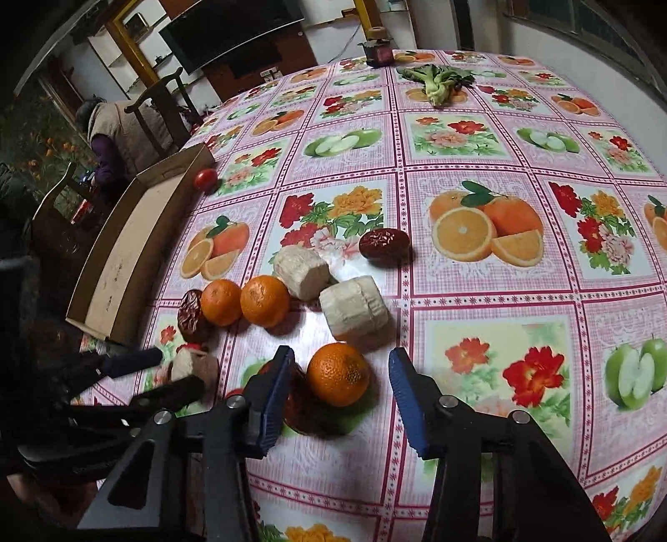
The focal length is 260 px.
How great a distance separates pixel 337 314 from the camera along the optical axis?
5.05 inches

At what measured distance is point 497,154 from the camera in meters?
0.186

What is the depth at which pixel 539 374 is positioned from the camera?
108 millimetres

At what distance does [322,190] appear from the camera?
0.220 metres

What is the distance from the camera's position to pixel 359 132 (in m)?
0.252

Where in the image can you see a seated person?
[121, 134]

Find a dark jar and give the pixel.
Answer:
(378,52)

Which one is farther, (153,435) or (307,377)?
(307,377)

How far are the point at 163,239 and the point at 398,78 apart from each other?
0.436 m

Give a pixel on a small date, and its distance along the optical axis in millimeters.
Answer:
[384, 245], 156 millimeters

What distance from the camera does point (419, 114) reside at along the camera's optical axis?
0.800 ft

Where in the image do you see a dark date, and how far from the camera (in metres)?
[298, 400], 0.123 metres

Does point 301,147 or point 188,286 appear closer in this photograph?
point 188,286

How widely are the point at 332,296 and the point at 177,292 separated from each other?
183 millimetres

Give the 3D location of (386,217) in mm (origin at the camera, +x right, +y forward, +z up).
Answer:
(34, 185, 52)

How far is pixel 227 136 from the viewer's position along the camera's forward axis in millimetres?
374

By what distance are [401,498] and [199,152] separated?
43.3 centimetres

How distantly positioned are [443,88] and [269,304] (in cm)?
32.0

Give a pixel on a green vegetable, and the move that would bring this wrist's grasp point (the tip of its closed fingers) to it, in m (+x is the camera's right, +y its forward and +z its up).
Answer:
(436, 81), offset (0.124, 0.108, 0.303)

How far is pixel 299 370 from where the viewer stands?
143 millimetres

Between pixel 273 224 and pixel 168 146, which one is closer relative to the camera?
pixel 273 224

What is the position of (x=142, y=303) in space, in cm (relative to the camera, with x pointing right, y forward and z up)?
(-22.3, 22.6, -1.9)
